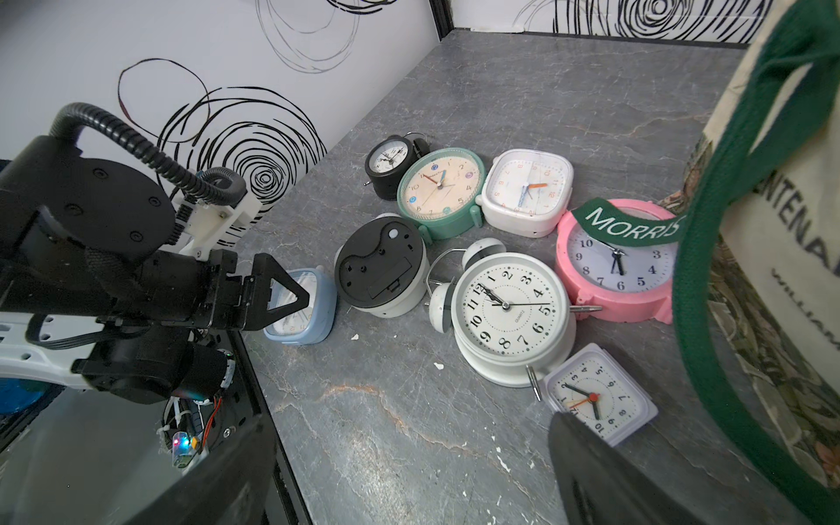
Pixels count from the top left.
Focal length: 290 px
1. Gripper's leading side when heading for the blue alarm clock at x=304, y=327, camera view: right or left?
left
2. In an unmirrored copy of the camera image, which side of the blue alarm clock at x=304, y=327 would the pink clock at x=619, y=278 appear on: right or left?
right
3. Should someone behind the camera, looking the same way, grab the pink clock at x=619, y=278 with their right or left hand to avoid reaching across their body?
right
